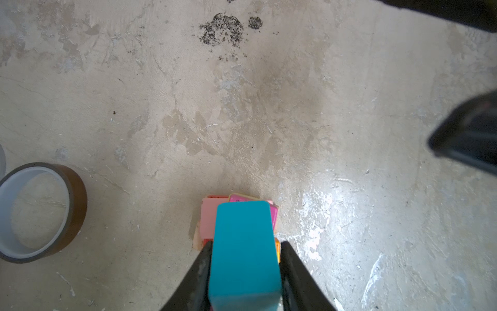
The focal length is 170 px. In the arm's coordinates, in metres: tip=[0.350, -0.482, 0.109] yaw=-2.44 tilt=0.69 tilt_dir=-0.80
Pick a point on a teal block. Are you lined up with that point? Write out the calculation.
Teal block: pixel (243, 250)
Spot straight below the gripper: (246, 254)
Offset right in the picture ≈ 0.000 m
Offset up in the picture ≈ 0.006 m
Picture right, in the arm's axes = (cos(yaw), sin(yaw)) = (cos(-2.44), sin(-2.44)) = (-0.764, -0.645)
Picture up, in the arm's axes = (-sin(yaw), cos(yaw)) = (0.645, -0.764)
Move = offset right × picture right + offset up × picture up = 0.000 × (-0.764, -0.645) + 0.006 × (0.645, -0.764) = (0.004, -0.005) m
New position = tip + move = (0.350, -0.482) + (0.004, -0.005) = (0.354, -0.487) m
Distance to move = √(0.004² + (-0.005)²) = 0.006 m
Lined up (within 0.02 m)? 0.006 < 0.02, so yes
